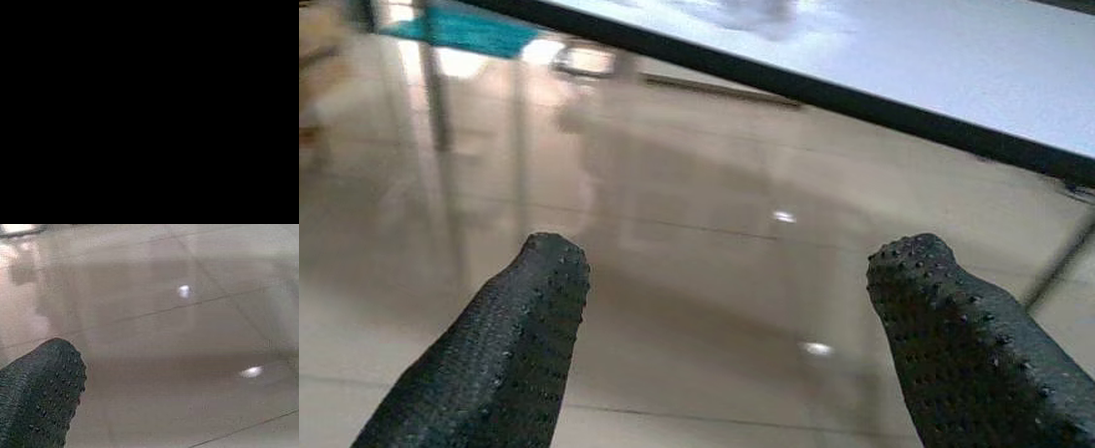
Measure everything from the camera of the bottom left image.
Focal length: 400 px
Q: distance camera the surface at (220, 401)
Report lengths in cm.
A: 95.2 cm.
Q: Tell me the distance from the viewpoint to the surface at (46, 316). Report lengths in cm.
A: It's 124.4 cm away.
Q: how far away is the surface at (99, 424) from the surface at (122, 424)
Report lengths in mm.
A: That's roughly 54 mm.
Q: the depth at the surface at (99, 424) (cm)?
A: Close to 93.2 cm.
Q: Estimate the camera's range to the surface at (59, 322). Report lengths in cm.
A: The surface at (59, 322) sits about 121.9 cm away.
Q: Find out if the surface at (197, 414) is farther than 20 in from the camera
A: Yes.
